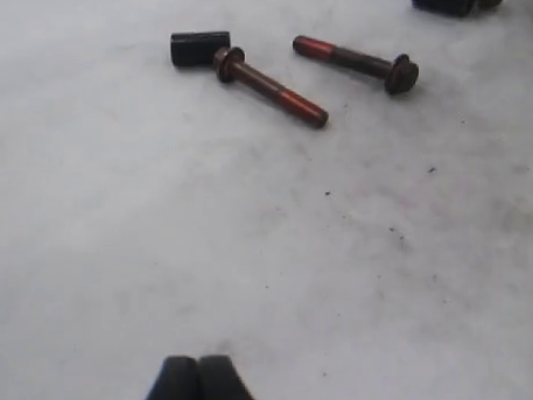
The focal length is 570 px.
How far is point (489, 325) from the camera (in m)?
0.22
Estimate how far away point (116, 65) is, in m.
0.34
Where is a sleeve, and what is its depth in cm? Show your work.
Position in the image: (201, 49)
Opposite edges: (170, 51), (218, 49)
Size in pixels = √((218 - 170)² + (51 - 49)²) = 48 px
Physical size ≈ 2.8 cm
Distance from the camera = focal length · physical size / size in pixels = 570 · 2.8 / 48 = 33.2 cm
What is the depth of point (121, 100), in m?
0.32
